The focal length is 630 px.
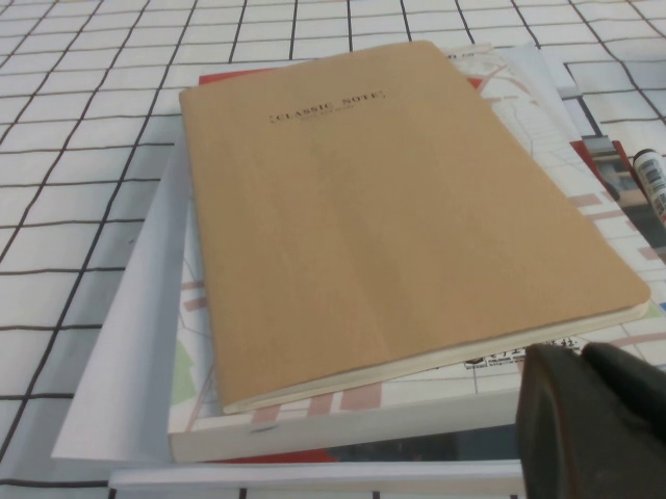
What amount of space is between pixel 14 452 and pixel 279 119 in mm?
207

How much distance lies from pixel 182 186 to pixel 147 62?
0.735 feet

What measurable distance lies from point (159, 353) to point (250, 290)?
51 millimetres

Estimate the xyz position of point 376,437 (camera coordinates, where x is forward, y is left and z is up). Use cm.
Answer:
(22.9, -1.5, -6.6)

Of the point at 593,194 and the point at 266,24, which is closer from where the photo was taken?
the point at 593,194

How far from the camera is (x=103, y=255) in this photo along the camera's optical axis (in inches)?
13.93

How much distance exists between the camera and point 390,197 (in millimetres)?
287

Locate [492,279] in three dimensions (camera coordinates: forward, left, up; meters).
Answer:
(0.244, -0.061, -0.009)

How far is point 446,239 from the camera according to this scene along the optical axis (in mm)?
262

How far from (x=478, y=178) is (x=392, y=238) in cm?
5.6

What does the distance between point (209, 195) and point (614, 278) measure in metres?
0.182

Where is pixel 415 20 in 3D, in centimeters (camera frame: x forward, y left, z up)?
(55.0, -6.9, 20.4)

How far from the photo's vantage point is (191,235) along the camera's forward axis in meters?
0.301

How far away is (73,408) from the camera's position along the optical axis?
9.85 inches

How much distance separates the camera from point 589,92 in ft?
1.441

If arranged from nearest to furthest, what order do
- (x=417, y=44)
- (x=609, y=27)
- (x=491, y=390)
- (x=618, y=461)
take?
(x=618, y=461)
(x=491, y=390)
(x=417, y=44)
(x=609, y=27)

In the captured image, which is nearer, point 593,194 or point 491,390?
point 491,390

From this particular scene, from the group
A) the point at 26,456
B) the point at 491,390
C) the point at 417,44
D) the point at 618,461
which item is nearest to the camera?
the point at 618,461

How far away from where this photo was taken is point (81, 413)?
248 mm

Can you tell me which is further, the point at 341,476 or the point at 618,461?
the point at 341,476

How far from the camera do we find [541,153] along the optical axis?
32.1 cm

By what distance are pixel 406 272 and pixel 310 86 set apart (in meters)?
0.168

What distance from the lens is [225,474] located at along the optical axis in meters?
0.229
